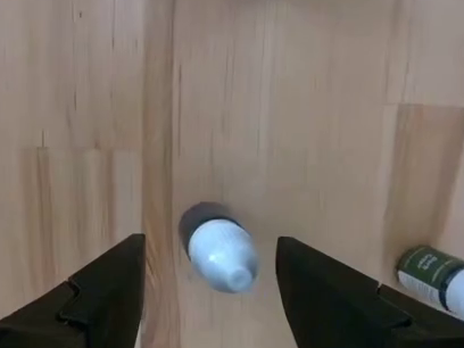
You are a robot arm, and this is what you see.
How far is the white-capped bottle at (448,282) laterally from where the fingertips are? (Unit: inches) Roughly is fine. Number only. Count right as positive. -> 3
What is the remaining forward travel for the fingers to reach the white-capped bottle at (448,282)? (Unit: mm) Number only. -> 6
